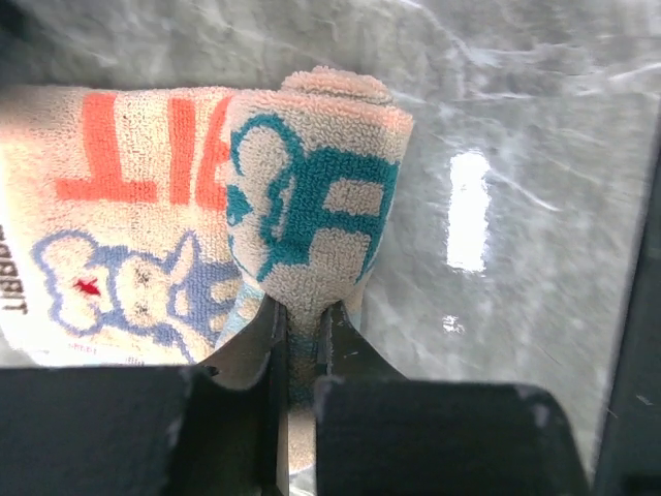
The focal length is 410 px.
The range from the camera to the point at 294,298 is 12.2cm.
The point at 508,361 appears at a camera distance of 17.3cm.
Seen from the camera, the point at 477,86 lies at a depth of 14.1cm.
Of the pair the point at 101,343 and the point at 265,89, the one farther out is the point at 101,343.
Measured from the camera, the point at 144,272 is 16.8cm away.
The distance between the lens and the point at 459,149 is 14.9cm.
